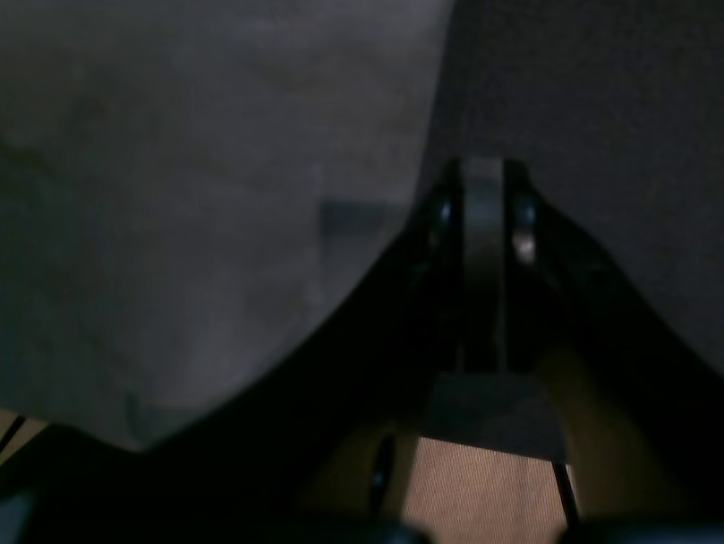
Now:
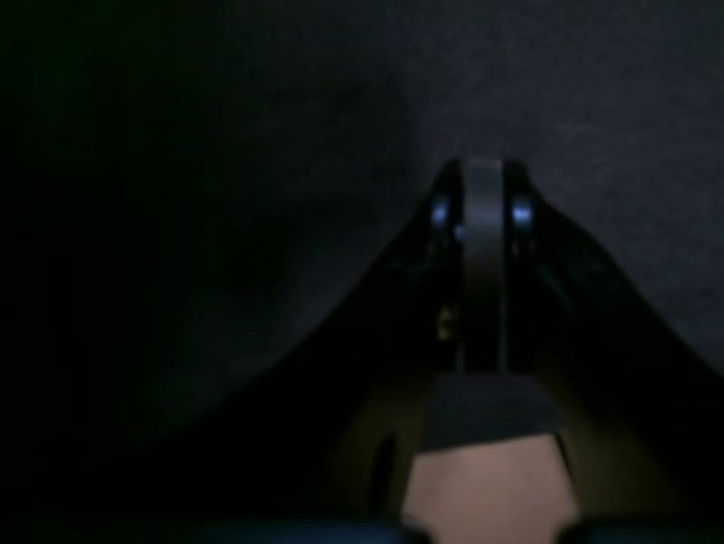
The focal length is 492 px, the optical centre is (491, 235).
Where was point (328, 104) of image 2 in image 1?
out of view
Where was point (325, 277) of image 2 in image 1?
[662, 307]
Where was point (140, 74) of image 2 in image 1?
[627, 107]
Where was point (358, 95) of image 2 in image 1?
out of view
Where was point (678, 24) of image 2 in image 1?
out of view
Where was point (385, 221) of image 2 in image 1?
out of view
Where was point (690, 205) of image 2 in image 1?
out of view
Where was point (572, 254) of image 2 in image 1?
on the gripper
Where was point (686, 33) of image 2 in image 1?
out of view
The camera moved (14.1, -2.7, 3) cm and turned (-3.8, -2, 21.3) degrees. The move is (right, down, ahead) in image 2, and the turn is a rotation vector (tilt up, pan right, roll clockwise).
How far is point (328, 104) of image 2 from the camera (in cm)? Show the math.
In image 1: out of view, so can't triangulate
Depth by eye ~ 15.9 cm
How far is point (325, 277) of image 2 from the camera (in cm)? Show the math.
In image 1: (662, 307)
Lens distortion: small
With the camera's turn undone = (662, 307) rotated by (3.8, 2, -21.3) degrees = (689, 205)
Disparity in x = 689 - 325 = 364 px
Pixels from centre = 689 - 491 = 198 px
Depth = (focal length * move right - pixels from centre * move ahead) / disparity = (492 * 14.1 - 198 * 3) / 364 = (6937.2 - 594) / 364 = 6343.2 / 364 = 17.4 cm
